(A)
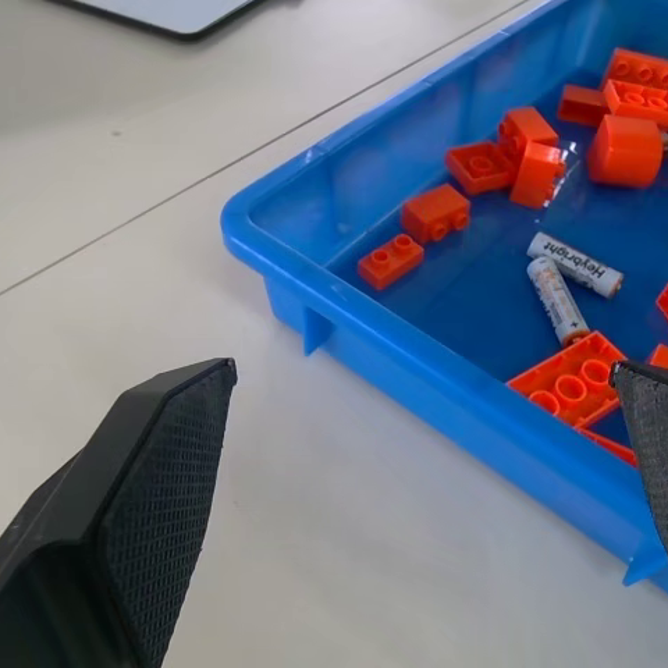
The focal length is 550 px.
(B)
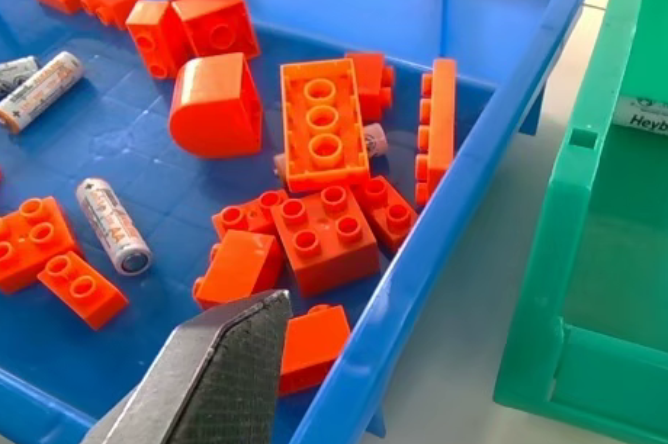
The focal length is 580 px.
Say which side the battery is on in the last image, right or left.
Left
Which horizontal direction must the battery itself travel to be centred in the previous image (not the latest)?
Left
